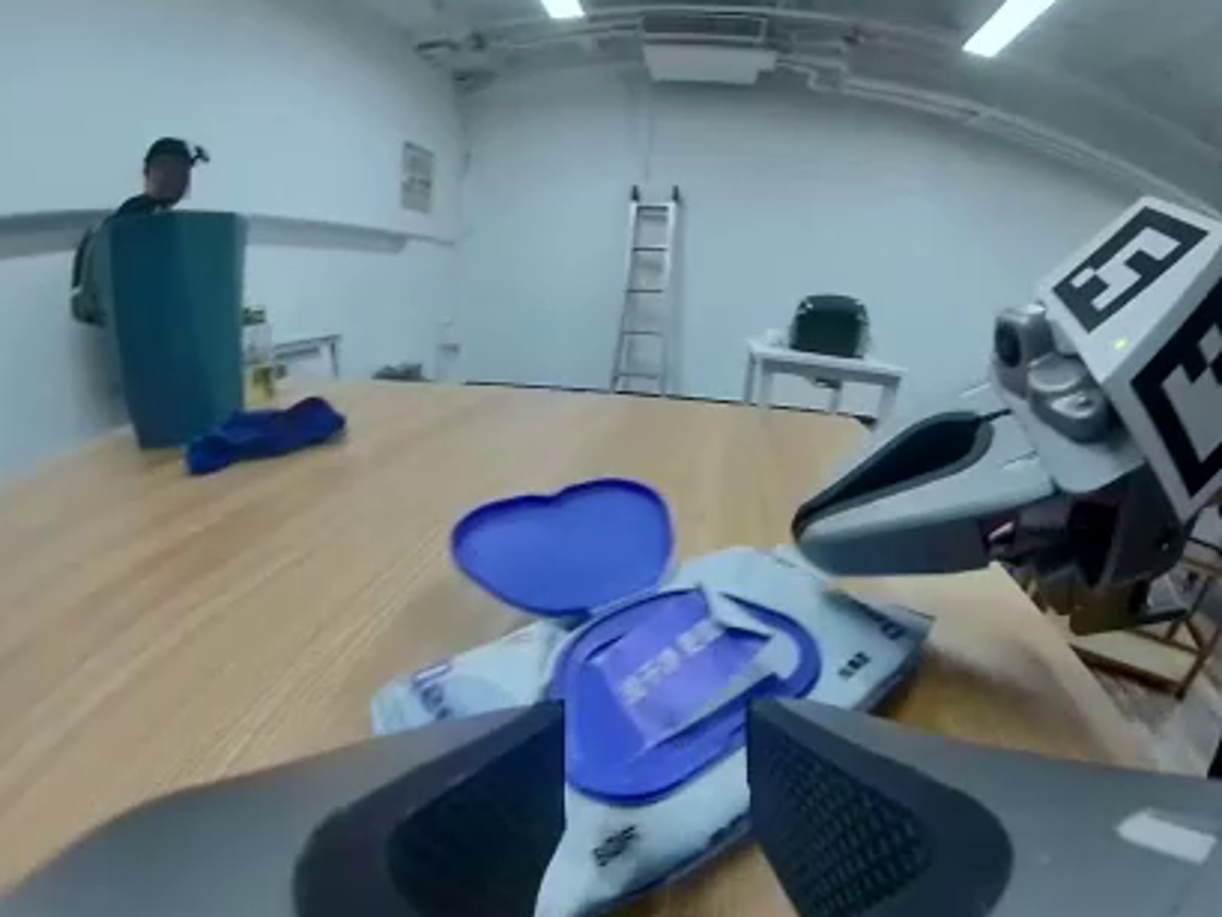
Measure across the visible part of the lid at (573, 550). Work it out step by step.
Physical size ≈ 9.6 cm
Endpoints: (465, 572), (670, 531)
Size in the image = √((670 − 465)² + (572 − 531)²) = 209 px
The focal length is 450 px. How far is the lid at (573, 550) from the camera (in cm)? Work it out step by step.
Distance = focal length × physical size / size in the image = 450 × 9.6 / 209 = 20.7 cm
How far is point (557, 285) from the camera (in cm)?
375.5
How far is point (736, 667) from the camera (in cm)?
15.5
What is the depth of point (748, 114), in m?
3.068
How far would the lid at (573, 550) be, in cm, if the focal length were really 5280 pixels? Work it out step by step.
Distance = focal length × physical size / size in the image = 5280 × 9.6 / 209 = 242.5 cm
